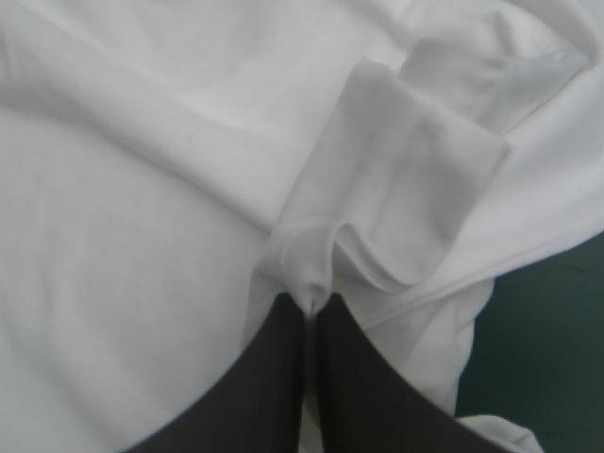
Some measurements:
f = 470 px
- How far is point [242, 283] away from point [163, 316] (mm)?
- about 40 millimeters
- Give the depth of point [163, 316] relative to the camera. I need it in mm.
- about 204 millimeters
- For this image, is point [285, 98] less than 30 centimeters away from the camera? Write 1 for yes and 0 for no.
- 1
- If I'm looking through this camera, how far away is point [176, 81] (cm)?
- about 21.6 centimeters
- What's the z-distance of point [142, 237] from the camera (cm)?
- about 21.2 centimeters
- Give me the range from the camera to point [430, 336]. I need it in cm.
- about 16.4 centimeters
